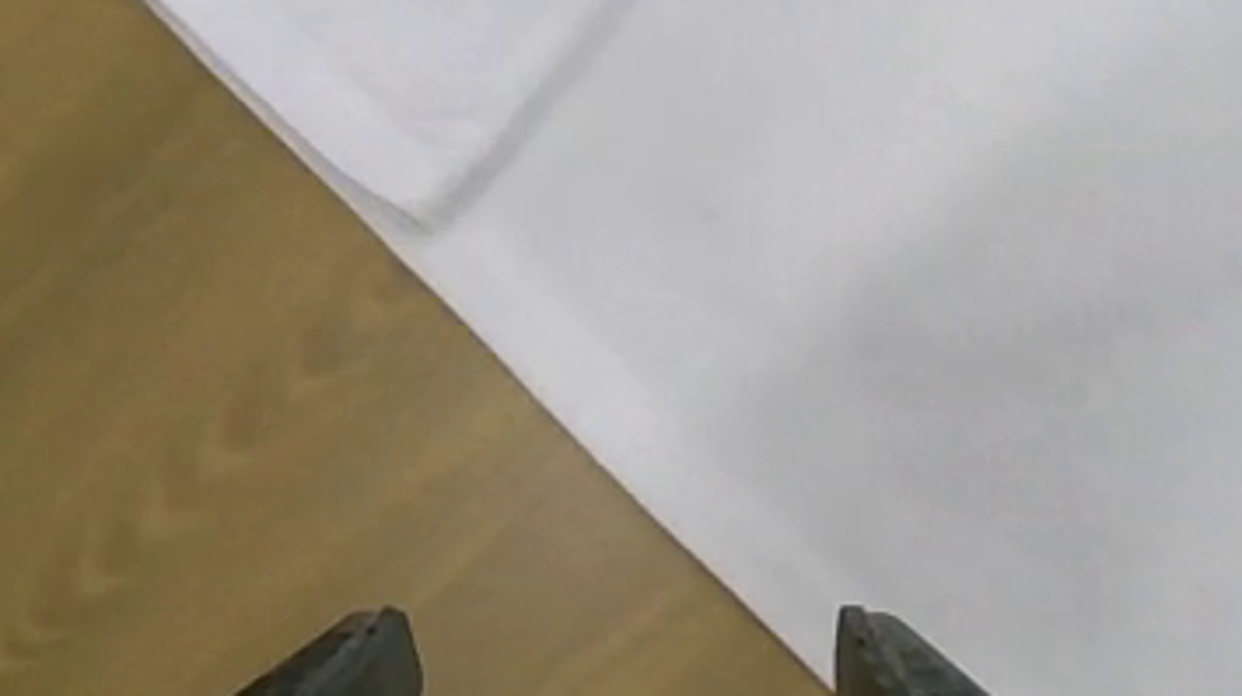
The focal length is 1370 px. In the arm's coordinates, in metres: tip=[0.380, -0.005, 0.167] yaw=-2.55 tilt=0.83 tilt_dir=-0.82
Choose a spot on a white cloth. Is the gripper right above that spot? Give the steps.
White cloth: pixel (1159, 218)
Going straight down, the gripper lands at: (768, 508)
Gap right in the image ≈ 0.081 m
Gap up in the image ≈ 0.060 m
Image right, in the arm's axes = (cos(yaw), sin(yaw)) = (cos(-2.55), sin(-2.55)) = (-0.830, -0.558)
Image up, in the arm's axes = (-sin(yaw), cos(yaw)) = (0.558, -0.830)
Move = gap right × image right + gap up × image up = 0.081 × (-0.830, -0.558) + 0.060 × (0.558, -0.830) = (-0.034, -0.095) m
Goal = tip + move = (0.380, -0.005) + (-0.034, -0.095) = (0.346, -0.100) m
Distance to move = √((-0.034)² + (-0.095)²) = 0.101 m
Lined up (within 0.02 m)? 0.101 ≥ 0.02, so no
